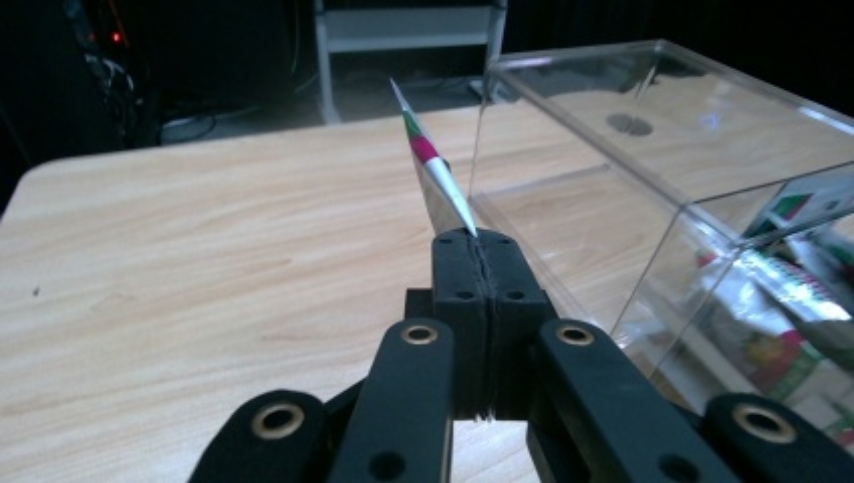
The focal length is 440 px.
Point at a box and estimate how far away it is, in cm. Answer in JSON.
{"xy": [722, 162], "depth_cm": 30.4}
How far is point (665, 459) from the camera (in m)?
0.049
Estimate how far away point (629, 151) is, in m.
0.374
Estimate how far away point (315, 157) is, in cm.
37.9
